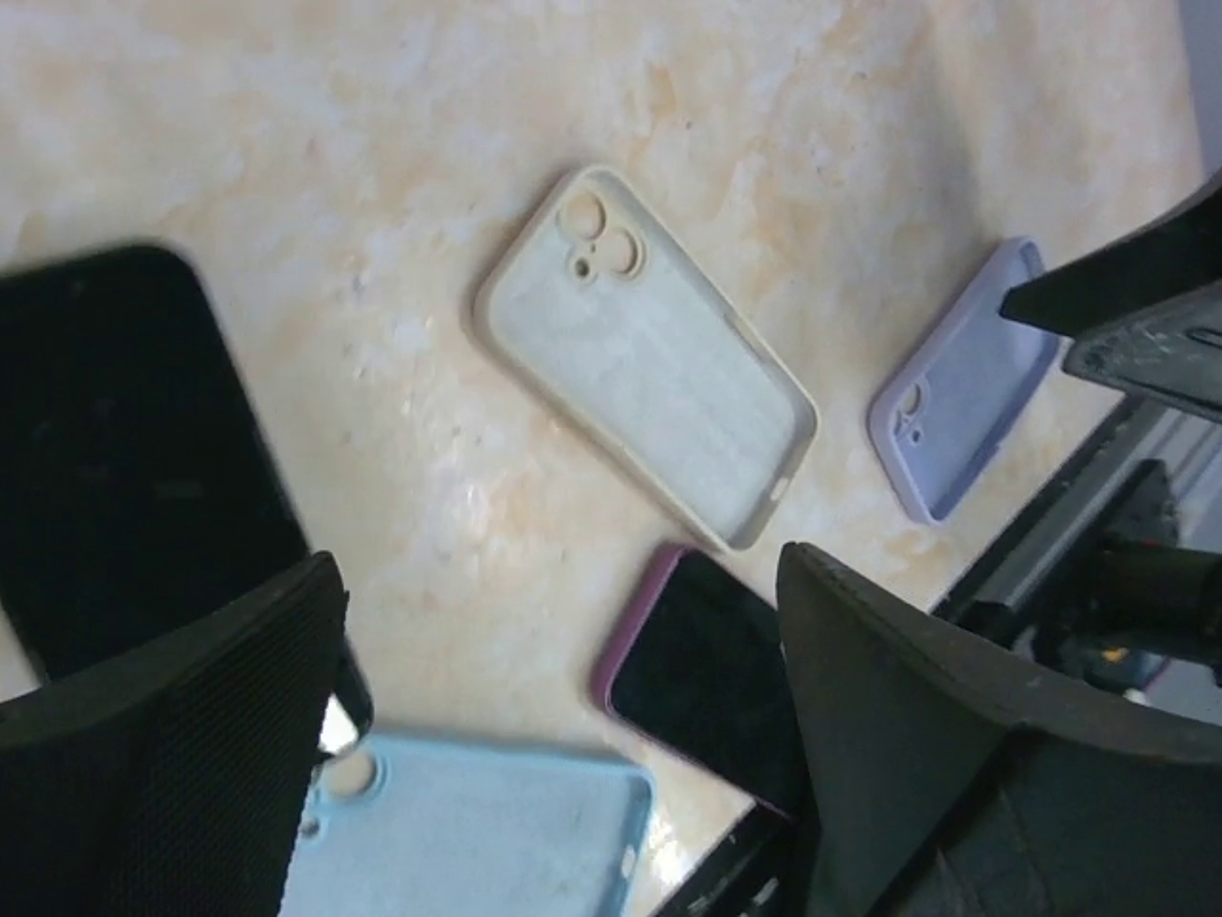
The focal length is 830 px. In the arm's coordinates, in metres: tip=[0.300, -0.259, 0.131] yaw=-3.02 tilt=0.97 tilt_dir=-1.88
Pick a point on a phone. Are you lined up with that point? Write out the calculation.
Phone: at (58, 363)
Going straight down, the gripper lands at: (360, 515)
Gap right in the image ~ -0.079 m
Gap up in the image ~ 0.041 m
Image right, in the arm's axes = (cos(yaw), sin(yaw)) = (cos(-3.02), sin(-3.02)) = (-0.993, -0.121)
Image up, in the arm's axes = (-sin(yaw), cos(yaw)) = (0.121, -0.993)
Move = gap right * image right + gap up * image up = -0.079 * (-0.993, -0.121) + 0.041 * (0.121, -0.993) = (0.083, -0.031) m
Goal = tip + move = (0.300, -0.259) + (0.083, -0.031) = (0.383, -0.290) m
Distance to move = sqrt(0.083**2 + (-0.031)**2) = 0.089 m
Lined up (within 0.02 m)? 0.089 >= 0.02, so no
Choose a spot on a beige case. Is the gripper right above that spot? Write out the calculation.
Beige case: at (608, 319)
Going straight down, the gripper lands at: (360, 515)
Gap right in the image ~ 0.089 m
Gap up in the image ~ 0.066 m
Image right, in the arm's axes = (cos(yaw), sin(yaw)) = (cos(-3.02), sin(-3.02)) = (-0.993, -0.121)
Image up, in the arm's axes = (-sin(yaw), cos(yaw)) = (0.121, -0.993)
Move = gap right * image right + gap up * image up = 0.089 * (-0.993, -0.121) + 0.066 * (0.121, -0.993) = (-0.080, -0.076) m
Goal = tip + move = (0.300, -0.259) + (-0.080, -0.076) = (0.220, -0.335) m
Distance to move = sqrt((-0.080)**2 + (-0.076)**2) = 0.110 m
Lined up (within 0.02 m)? 0.110 >= 0.02, so no
